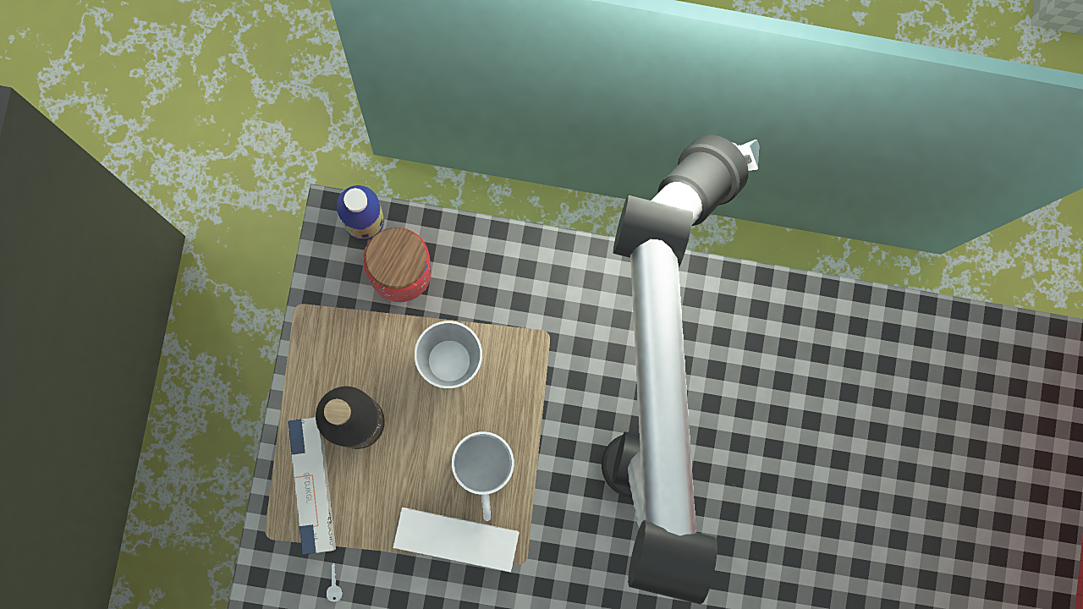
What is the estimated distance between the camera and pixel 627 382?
6.117ft

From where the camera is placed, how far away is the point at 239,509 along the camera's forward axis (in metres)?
2.600

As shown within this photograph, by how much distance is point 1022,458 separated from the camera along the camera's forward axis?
188.3 centimetres

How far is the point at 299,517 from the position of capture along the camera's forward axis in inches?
69.85

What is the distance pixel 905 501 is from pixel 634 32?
0.769 m

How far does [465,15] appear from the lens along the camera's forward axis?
1800 millimetres

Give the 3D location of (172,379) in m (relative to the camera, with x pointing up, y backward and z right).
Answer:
(-0.151, -2.626, -0.746)

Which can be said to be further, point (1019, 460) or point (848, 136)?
point (848, 136)

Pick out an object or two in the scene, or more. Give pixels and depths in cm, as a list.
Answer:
- cup [448, 354]: 185.0 cm
- key [334, 588]: 180.0 cm

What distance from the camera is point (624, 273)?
6.184 feet

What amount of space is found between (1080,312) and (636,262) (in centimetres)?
166.6

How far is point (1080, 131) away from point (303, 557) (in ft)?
4.109

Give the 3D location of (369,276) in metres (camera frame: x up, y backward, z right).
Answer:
(0.038, -1.754, -0.232)

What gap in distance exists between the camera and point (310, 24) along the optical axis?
2738mm

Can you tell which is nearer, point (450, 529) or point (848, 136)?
point (450, 529)

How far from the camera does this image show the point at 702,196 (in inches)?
59.19

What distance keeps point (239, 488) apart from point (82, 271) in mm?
707
